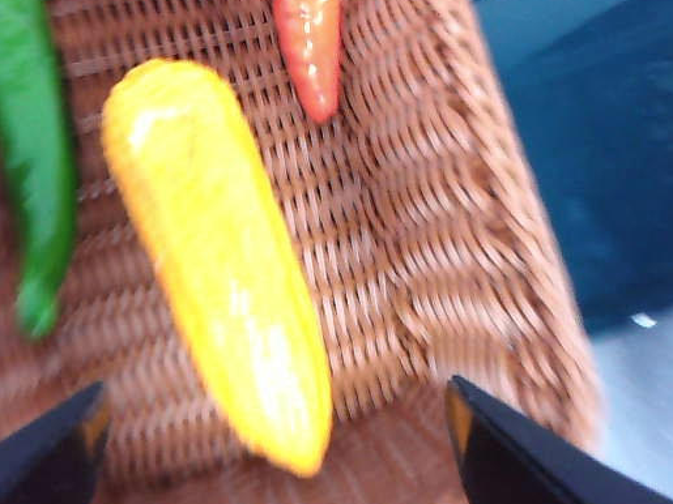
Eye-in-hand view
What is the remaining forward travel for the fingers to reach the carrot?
about 136 mm
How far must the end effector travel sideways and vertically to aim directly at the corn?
left: 20 mm, up: 0 mm
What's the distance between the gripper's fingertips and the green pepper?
about 145 mm
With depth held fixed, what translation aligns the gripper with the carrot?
right: 9 mm, up: 76 mm
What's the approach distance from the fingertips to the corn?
about 71 mm
